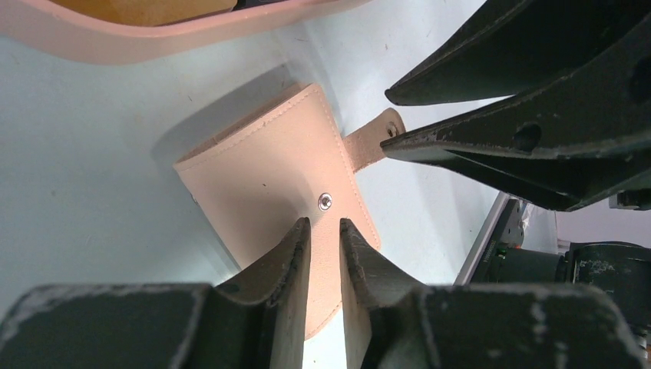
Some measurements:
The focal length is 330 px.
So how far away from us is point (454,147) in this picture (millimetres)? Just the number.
116

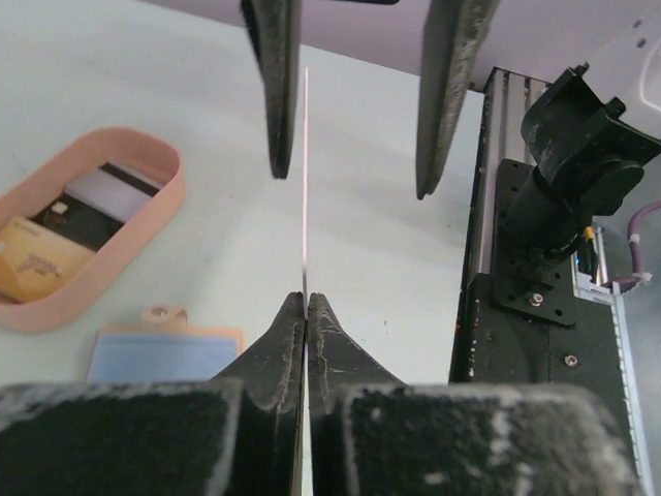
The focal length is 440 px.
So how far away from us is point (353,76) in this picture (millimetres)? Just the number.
577

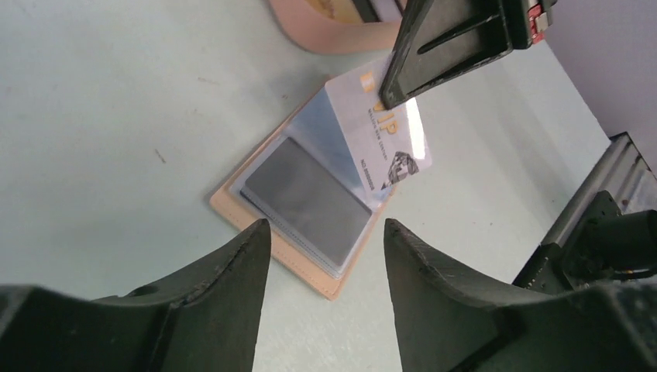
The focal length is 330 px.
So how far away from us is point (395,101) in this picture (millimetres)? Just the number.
211

